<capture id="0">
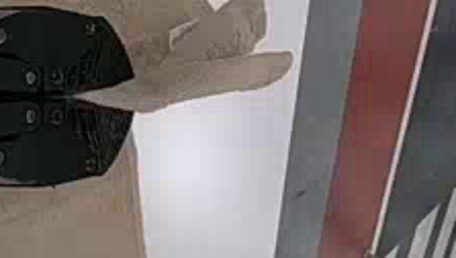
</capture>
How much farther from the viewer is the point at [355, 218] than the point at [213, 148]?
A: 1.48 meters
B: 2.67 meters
B

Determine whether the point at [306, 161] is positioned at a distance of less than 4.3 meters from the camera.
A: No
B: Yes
B

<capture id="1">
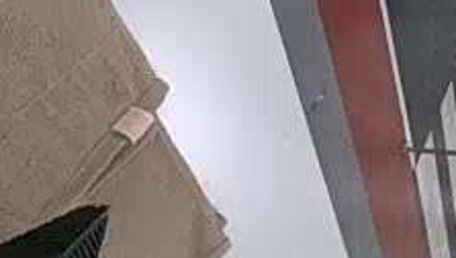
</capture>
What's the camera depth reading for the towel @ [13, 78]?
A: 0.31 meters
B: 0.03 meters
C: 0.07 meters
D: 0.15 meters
A

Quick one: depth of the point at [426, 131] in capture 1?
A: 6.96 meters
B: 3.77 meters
B

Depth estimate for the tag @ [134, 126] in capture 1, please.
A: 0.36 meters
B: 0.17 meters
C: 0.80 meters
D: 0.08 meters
A

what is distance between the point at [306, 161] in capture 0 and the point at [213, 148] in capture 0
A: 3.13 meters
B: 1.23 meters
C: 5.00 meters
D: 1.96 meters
D

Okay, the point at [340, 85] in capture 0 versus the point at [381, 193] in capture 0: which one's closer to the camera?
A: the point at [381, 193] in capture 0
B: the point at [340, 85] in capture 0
B

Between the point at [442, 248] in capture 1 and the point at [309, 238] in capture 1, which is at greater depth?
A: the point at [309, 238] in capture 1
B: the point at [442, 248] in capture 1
B

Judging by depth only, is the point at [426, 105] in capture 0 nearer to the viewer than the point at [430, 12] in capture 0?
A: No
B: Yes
A

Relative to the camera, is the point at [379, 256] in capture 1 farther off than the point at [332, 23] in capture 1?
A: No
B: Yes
B

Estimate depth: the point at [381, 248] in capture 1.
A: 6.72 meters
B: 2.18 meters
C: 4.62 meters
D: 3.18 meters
D

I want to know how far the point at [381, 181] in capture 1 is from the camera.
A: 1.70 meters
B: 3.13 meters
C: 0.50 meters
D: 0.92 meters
B

